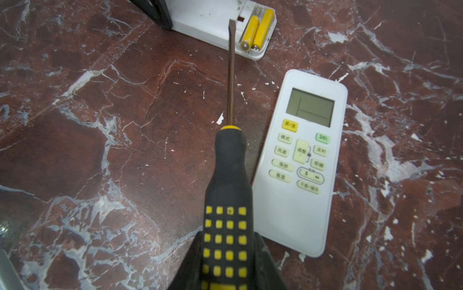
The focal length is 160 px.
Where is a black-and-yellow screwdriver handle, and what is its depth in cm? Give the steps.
Location: (227, 245)
Edge pixels: (204, 207), (252, 207)
Apparent size = 252 - 204 = 48 px
True size ≈ 2.1 cm
Depth = focal length * true size / apparent size = 160 * 2.1 / 48 = 7.0 cm
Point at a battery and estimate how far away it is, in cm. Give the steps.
Location: (253, 24)
Edge pixels: (243, 50), (256, 15)
Apparent size = sqrt((256 - 243)^2 + (50 - 15)^2) = 37 px
True size ≈ 3.6 cm
Depth = focal length * true size / apparent size = 160 * 3.6 / 37 = 15.6 cm
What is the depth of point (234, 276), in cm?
6.1
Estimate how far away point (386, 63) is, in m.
0.169
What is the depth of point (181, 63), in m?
0.167
